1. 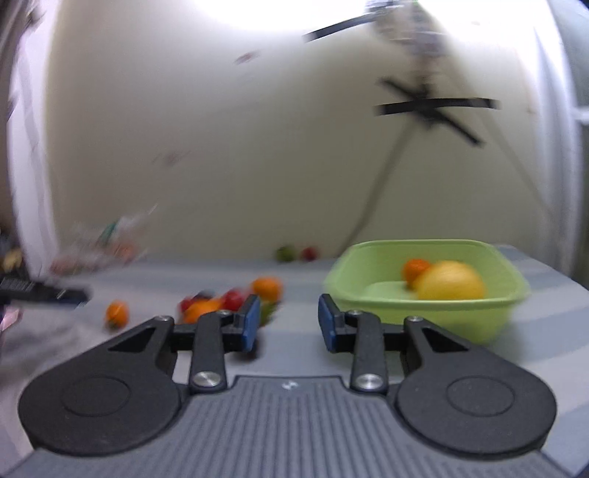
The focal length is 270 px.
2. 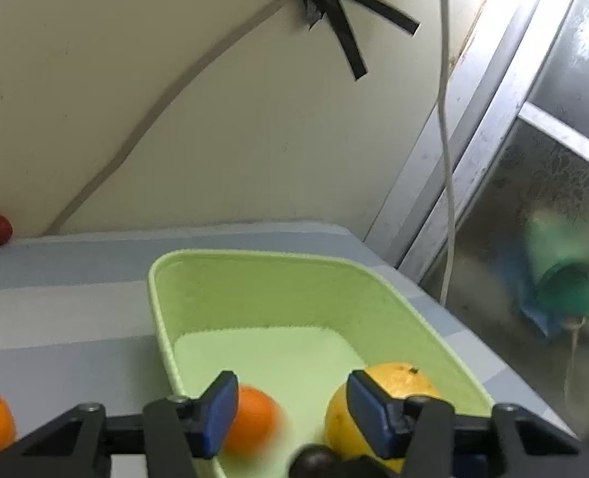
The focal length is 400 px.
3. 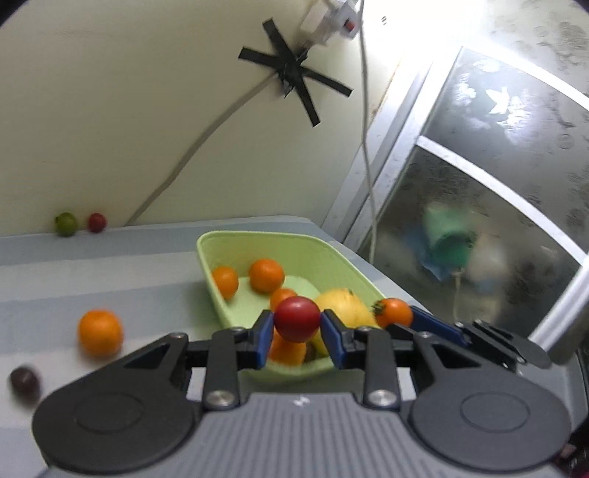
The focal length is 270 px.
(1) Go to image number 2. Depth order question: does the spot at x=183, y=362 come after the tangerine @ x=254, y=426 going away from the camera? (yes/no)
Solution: yes
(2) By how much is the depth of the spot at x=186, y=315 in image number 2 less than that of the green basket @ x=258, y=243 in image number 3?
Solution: 6.6 cm
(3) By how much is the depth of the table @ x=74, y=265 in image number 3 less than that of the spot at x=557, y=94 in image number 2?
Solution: 21.3 cm
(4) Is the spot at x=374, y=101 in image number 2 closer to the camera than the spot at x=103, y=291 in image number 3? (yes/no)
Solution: no
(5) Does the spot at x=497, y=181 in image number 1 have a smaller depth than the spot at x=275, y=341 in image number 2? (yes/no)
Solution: no
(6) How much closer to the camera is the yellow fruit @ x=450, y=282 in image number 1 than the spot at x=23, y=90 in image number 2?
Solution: 4.2 cm
